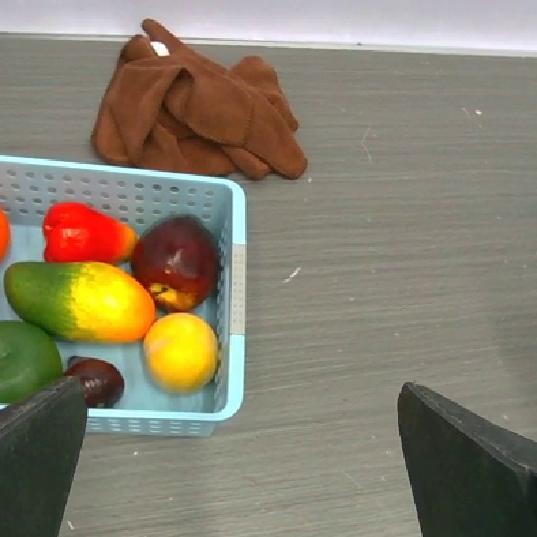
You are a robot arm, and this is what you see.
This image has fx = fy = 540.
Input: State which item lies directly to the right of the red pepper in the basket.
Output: A large dark purplish-red fruit lies directly to the right of the red pepper.
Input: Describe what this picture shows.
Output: A light blue plastic basket of colourful fruit and vegetables sits on a grey wood-grain surface near a crumpled brown cloth, with two dark gripper fingers at the lower edges.
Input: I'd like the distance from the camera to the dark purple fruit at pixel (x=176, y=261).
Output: About 42.2 centimetres from the camera.
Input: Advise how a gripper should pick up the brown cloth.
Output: Pinch a raised fold of the fabric and lift it slowly, since it is soft and will change shape.
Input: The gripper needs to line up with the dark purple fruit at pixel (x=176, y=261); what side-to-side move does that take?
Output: 5.6 centimetres left, approximately.
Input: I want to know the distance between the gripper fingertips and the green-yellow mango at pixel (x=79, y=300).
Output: 28.3 centimetres.
